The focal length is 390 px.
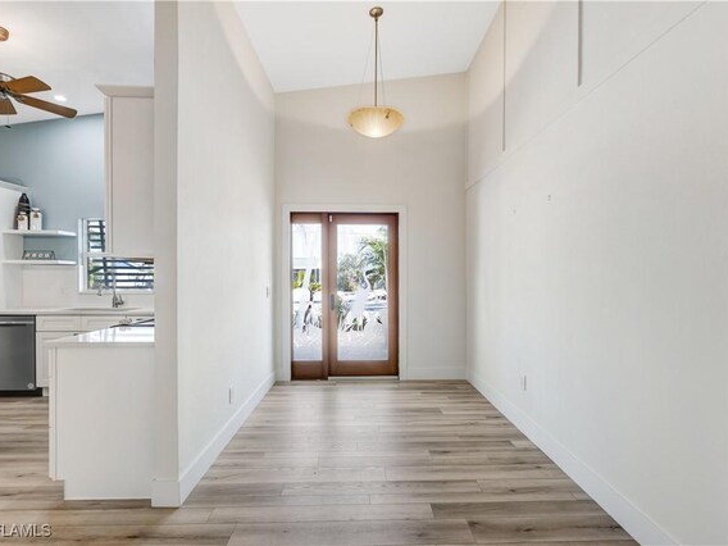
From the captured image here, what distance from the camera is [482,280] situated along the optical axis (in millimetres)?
4371

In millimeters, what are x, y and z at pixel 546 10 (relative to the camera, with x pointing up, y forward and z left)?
(1920, 2838, -1342)

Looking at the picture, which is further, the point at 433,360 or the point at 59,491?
the point at 433,360

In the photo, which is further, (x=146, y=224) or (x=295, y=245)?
(x=295, y=245)

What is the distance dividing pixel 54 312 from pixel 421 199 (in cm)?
447

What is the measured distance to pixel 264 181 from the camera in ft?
14.7

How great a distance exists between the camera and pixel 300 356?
5079 millimetres

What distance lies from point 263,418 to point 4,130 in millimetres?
5041

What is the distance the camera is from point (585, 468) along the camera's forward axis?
2.37m

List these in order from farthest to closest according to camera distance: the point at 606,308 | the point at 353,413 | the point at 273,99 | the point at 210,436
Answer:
the point at 273,99
the point at 353,413
the point at 210,436
the point at 606,308

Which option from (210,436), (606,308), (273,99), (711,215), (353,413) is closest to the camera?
(711,215)

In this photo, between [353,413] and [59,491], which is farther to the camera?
[353,413]

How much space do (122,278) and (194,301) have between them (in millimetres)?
3297

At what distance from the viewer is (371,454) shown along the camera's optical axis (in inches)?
114

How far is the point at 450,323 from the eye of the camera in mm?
4982

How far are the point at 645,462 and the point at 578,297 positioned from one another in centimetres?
96

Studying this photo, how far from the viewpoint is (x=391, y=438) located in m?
3.16

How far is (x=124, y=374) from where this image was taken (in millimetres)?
2319

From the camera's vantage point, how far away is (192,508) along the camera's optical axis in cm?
224

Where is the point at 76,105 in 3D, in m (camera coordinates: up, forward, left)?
(2.00, 4.76, 3.43)

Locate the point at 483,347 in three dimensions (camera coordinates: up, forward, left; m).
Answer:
(-0.84, 4.34, -1.34)

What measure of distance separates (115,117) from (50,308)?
3.83 metres

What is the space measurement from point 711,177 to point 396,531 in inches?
85.0
